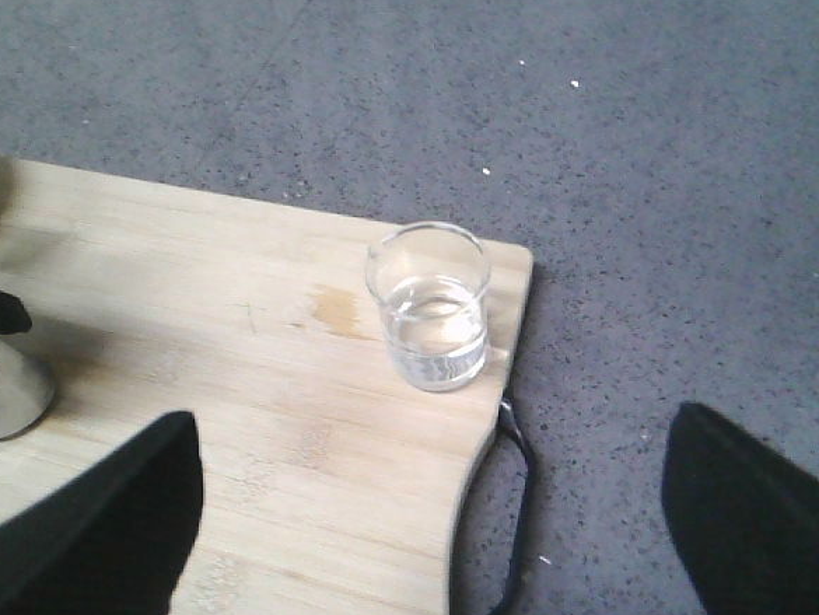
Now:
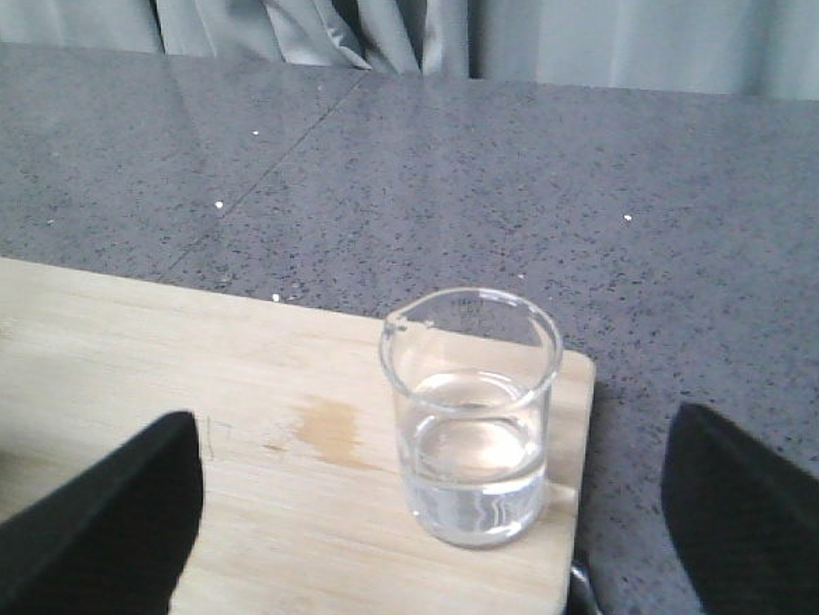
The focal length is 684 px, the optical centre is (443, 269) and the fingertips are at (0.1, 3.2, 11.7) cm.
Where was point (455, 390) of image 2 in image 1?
[421, 289]
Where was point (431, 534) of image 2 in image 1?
[408, 383]
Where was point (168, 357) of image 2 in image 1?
[210, 255]
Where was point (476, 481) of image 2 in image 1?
[436, 352]
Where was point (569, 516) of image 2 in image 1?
[502, 369]
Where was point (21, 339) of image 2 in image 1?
[93, 241]
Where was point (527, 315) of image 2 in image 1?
[471, 243]
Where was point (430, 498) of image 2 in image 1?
[405, 363]
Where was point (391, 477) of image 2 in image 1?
[381, 344]
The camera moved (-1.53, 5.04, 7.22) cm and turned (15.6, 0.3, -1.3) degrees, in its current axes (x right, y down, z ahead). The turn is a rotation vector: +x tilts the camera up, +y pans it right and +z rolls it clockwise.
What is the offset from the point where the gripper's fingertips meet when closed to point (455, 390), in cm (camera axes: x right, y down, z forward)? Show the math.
In image 1: (421, 289)
Lens distortion: small
Without the rotation = (421, 289) rotated by (-15.6, -0.3, 1.3) degrees = (414, 481)
Parallax in y = 481 - 390 = 91 px
Pixels from centre = 481 - 269 = 212 px
Depth = (focal length · move down - pixels from centre · move ahead) / parallax = (684 · 5.04 - 212 · 7.22) / 91 = (3447.36 - 1530.64) / 91 = 1916.72 / 91 = 21.1 cm
Right of the camera = (x - centre x) · depth / focal length = (455 - 443) · 21.1 / 684 = 0.4 cm
Down from the camera = (y - centre y) · depth / focal length = (390 - 269) · 21.1 / 684 = 3.7 cm
Offset = (right, down, depth) - fingertips = (0.4, 3.7, 21.1) - (0.1, 3.2, 11.7) = (0.3, 0.5, 9.4) cm
Is that point where the fingertips would close? no
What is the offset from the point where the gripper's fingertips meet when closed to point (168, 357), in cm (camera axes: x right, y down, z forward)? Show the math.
In image 1: (210, 255)
Lens distortion: small
Without the rotation = (210, 255) rotated by (-15.6, -0.3, 1.3) degrees = (197, 439)
Parallax in y = 439 - 357 = 82 px
Pixels from centre = 439 - 269 = 170 px
Depth = (focal length · move down - pixels from centre · move ahead) / parallax = (684 · 5.04 - 170 · 7.22) / 82 = (3447.36 - 1227.4) / 82 = 2219.96 / 82 = 27.1 cm
Right of the camera = (x - centre x) · depth / focal length = (168 - 443) · 27.1 / 684 = -10.9 cm
Down from the camera = (y - centre y) · depth / focal length = (357 - 269) · 27.1 / 684 = 3.5 cm
Offset = (right, down, depth) - fingertips = (-10.9, 3.5, 27.1) - (0.1, 3.2, 11.7) = (-11.0, 0.3, 15.4) cm
Is that point where the fingertips would close? no
